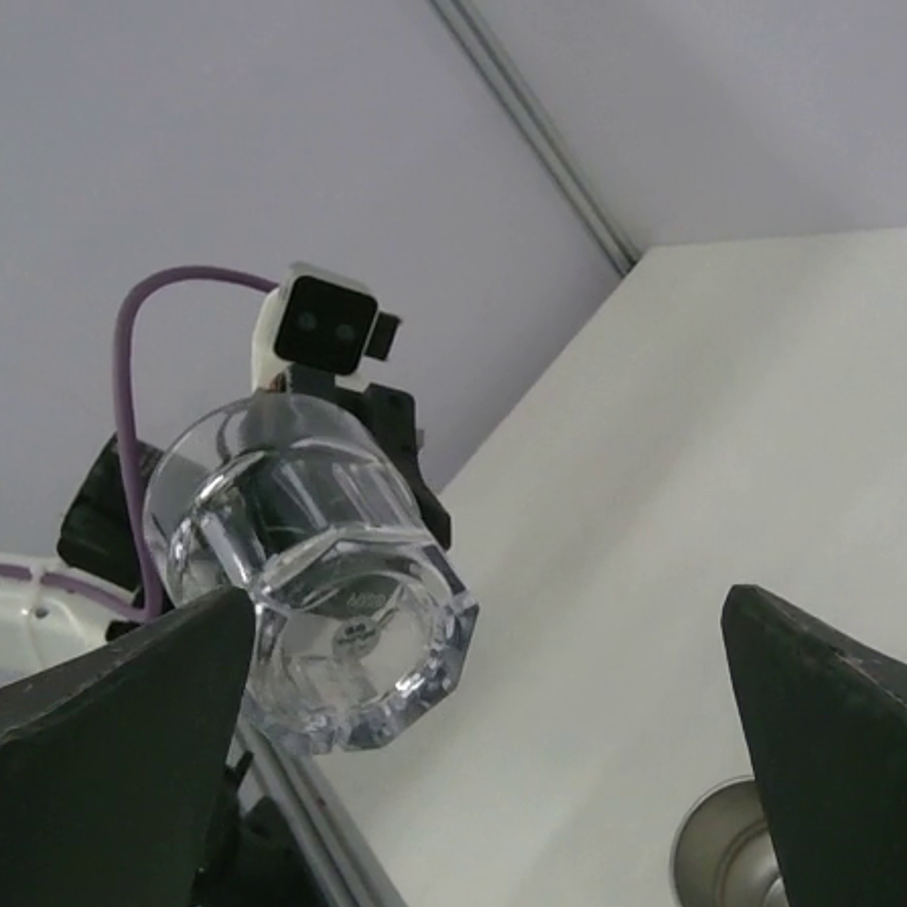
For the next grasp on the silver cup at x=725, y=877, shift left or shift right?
right
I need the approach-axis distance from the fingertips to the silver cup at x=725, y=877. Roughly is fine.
23 mm
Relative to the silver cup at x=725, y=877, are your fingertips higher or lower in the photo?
higher
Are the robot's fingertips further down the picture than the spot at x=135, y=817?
no
